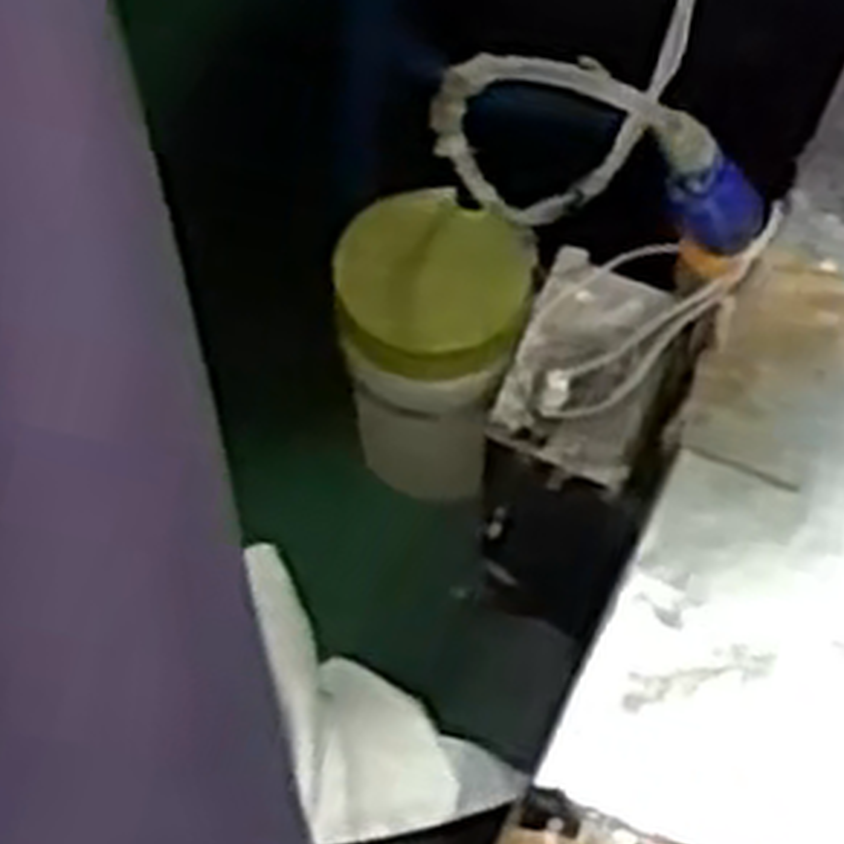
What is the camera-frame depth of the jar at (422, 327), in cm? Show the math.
Edges: (456, 191), (377, 479)
True size parallel to the image plane ≈ 11.9 cm
Apparent size = sqrt((456 - 377)^2 + (479 - 191)^2) = 299 px
Focal length ≈ 1950 px
Depth = focal length * true size / apparent size = 1950 * 11.9 / 299 = 77.6 cm
